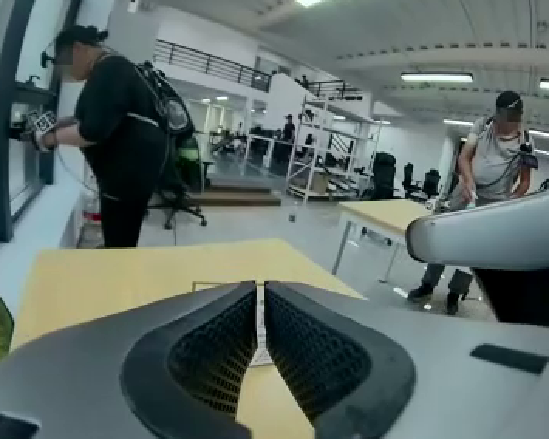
Query: Report the depth value at the surface at (242, 218). I need it in m.
Result: 2.76 m.
Query: What depth does the camera see the surface at (388, 107) at? I need it in m.
Result: 4.74 m.
Query: How far is the surface at (302, 210) to the surface at (340, 50)? I need it in m.
Result: 2.90 m.
Query: What is the Euclidean distance between the surface at (477, 166) and the surface at (242, 218)? I need it in m.
Result: 2.33 m.
Query: Please tell me whether the surface at (477, 166) or the surface at (302, 210) is farther from the camera.
Result: The surface at (302, 210).
Query: Please report the distance between the lens and the surface at (90, 64). I need it in m.
Result: 0.73 m.
Query: Tell me how far into the scene the surface at (340, 50) sits, measured from the camera. I need it in m.
Result: 3.35 m.
Query: What's the range from the camera to the surface at (387, 190)? I need it in m.
Result: 3.02 m.
